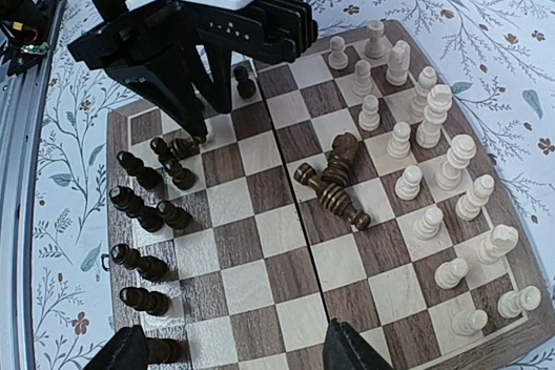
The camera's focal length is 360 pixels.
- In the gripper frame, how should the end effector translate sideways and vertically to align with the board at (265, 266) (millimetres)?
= 22 to the right and 66 down
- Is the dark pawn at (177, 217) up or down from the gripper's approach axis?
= down
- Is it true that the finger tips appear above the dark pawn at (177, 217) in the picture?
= No
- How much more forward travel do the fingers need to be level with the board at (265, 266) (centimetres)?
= 10.7
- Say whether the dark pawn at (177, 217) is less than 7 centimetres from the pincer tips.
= No
